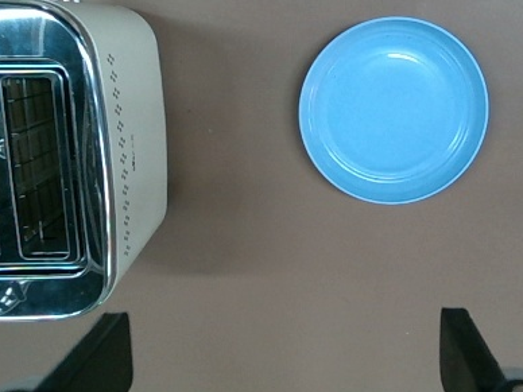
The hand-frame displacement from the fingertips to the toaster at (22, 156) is twenty-two centimetres to the left, two centimetres up and twenty-three centimetres forward.
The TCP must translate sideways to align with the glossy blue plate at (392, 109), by nine centimetres to the right.
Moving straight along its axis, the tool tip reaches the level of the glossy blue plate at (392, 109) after forty centimetres.
